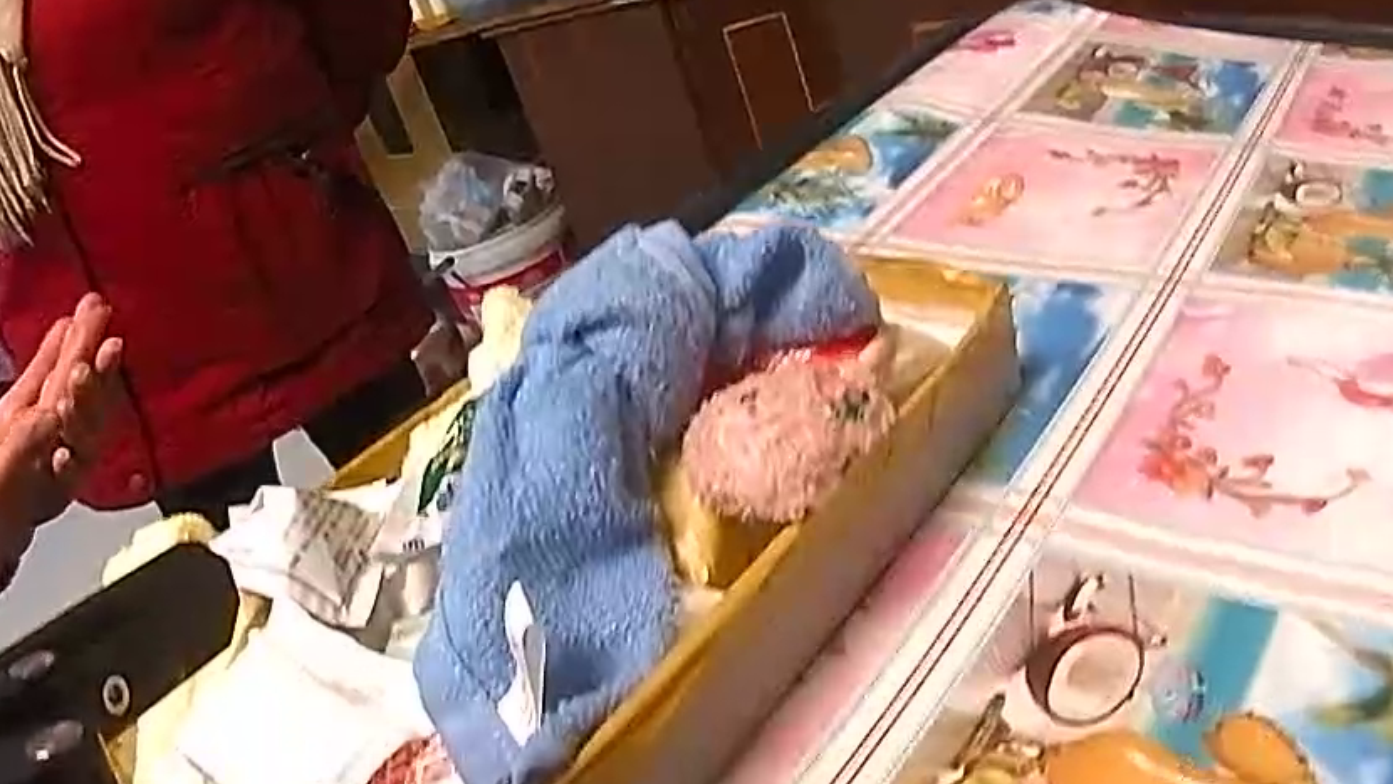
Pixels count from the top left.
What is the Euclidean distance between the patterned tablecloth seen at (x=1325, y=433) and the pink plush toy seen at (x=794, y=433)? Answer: roughly 6.8 inches
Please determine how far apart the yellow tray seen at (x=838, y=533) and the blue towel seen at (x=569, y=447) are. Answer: I'd say 2.8 inches.
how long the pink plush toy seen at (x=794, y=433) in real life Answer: About 2.3 inches, I think.
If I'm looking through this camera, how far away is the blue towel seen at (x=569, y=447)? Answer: It's roughly 10.0 inches from the lens.
